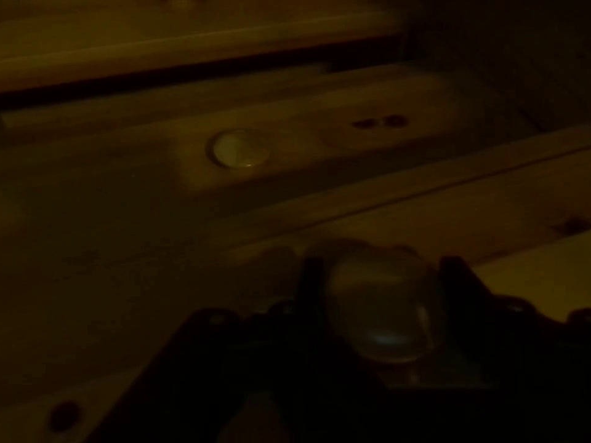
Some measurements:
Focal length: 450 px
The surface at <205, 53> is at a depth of 45 centimetres.
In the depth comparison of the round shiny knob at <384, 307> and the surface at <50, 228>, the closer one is the round shiny knob at <384, 307>.
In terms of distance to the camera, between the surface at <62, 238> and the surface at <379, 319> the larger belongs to the surface at <62, 238>.
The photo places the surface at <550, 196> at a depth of 22 centimetres.
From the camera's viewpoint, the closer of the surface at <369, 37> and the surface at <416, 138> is the surface at <416, 138>.
